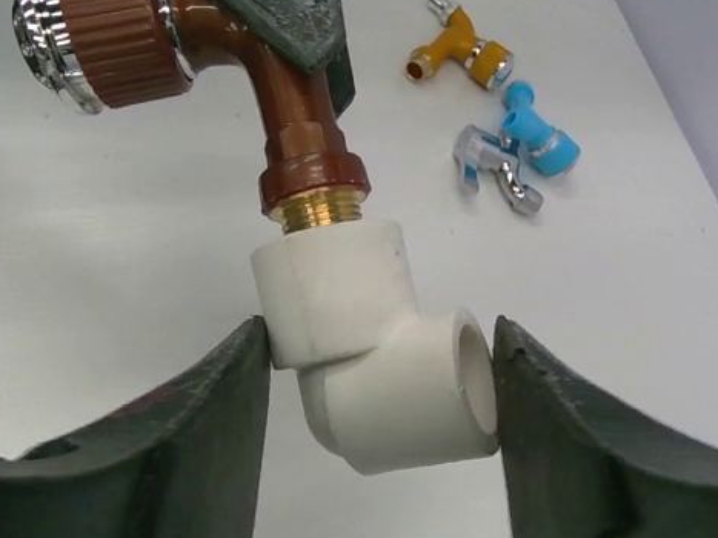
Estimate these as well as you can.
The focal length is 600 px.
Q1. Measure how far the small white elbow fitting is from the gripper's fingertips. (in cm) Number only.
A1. 2.5

